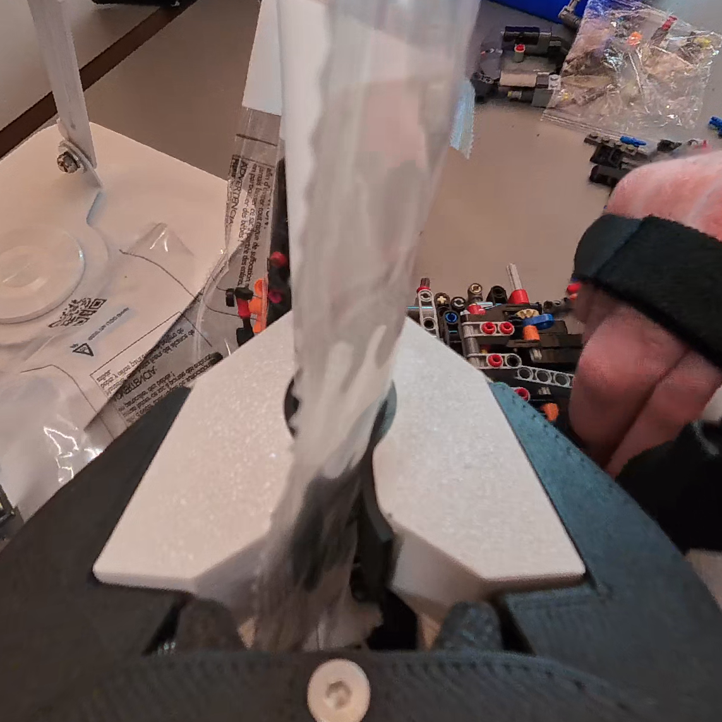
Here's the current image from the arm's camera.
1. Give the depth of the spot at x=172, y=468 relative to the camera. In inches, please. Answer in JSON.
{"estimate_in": 3}
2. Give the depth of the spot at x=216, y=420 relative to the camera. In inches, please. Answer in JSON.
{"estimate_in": 3}
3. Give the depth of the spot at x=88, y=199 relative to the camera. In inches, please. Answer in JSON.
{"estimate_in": 11}
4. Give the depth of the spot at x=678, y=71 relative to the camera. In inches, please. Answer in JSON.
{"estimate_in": 13}
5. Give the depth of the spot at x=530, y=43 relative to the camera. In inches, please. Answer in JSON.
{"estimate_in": 15}
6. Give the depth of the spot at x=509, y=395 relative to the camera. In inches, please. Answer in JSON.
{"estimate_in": 4}
